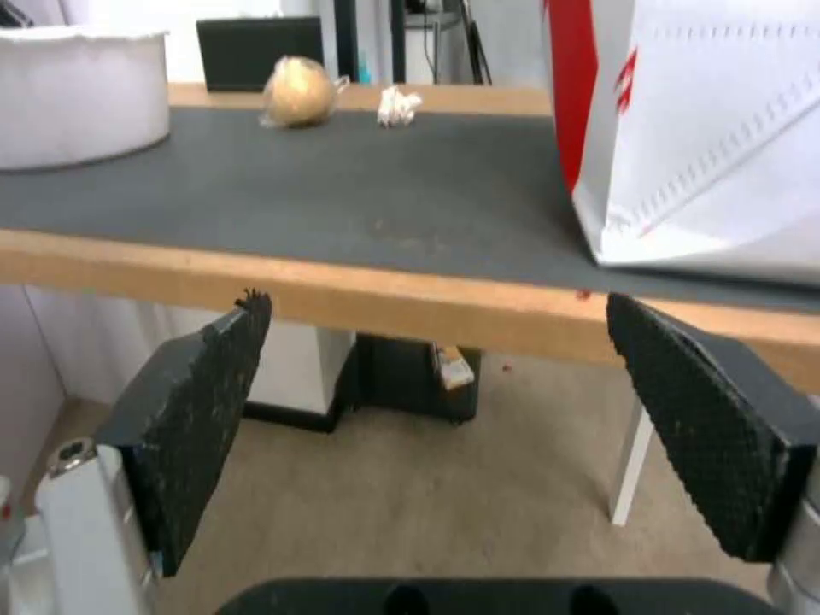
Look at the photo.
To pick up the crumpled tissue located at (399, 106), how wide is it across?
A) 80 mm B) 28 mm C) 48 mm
C
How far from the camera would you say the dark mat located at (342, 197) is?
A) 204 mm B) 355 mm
B
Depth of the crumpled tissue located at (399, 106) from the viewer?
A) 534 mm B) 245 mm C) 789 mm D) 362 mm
A
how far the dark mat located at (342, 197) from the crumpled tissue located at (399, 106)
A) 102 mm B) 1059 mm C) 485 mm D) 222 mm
D
